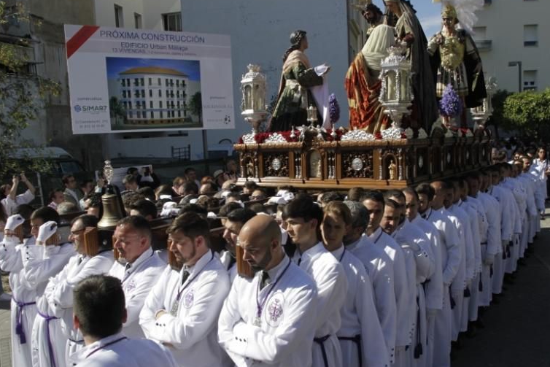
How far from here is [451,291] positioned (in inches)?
222

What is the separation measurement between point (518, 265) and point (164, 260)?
7.65 metres

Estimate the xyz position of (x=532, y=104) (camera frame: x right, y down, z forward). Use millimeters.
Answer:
(13141, -4021, 27151)

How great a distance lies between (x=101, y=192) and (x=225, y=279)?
7.01 feet

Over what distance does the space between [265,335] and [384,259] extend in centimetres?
129

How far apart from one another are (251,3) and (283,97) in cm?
1624

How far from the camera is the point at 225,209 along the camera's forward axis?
14.8 feet

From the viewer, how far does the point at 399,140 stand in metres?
6.91

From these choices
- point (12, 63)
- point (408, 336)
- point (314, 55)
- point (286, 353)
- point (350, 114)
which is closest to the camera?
point (286, 353)

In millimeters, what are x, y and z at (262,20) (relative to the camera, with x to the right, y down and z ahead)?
(-544, -7126, 24075)

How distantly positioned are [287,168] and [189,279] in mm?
5260

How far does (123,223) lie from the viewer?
360cm

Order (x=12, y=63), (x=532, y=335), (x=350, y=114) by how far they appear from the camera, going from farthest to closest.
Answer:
(x=12, y=63) > (x=350, y=114) > (x=532, y=335)

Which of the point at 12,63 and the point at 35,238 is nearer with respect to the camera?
the point at 35,238

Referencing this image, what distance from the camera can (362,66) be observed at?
8.34 metres

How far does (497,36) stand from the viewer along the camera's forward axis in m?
34.8

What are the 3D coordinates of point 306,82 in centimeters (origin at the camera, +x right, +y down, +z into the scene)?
(51, -164, 890)

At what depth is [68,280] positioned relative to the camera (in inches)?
153

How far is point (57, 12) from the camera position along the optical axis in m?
20.7

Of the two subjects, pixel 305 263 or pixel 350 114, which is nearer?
pixel 305 263

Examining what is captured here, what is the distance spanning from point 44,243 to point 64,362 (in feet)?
3.21

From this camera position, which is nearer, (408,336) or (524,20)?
(408,336)

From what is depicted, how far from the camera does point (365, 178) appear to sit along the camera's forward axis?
292 inches
